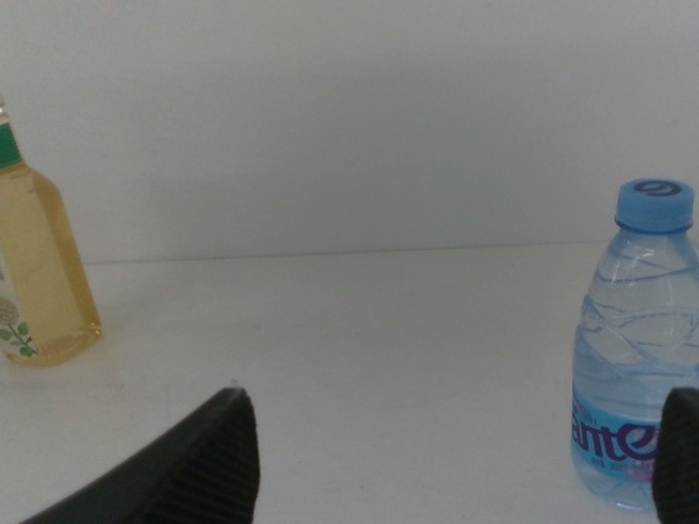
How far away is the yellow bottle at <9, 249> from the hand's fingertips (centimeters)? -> approximately 44.9 centimeters
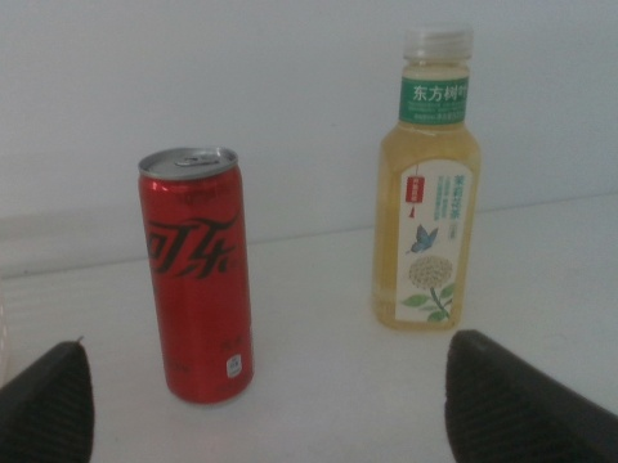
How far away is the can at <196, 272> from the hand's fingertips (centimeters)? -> approximately 18.8 centimeters
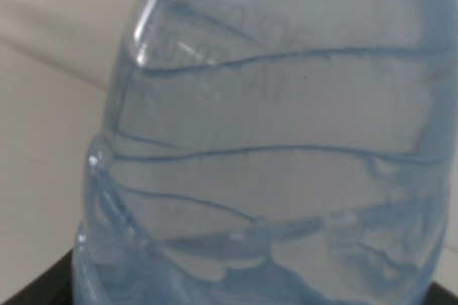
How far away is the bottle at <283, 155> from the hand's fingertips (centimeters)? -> approximately 21.9 centimeters
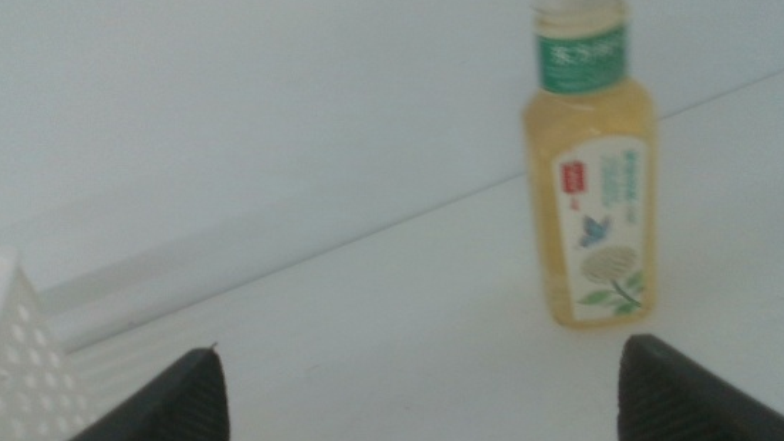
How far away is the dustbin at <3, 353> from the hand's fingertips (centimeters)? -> approximately 23.3 centimeters
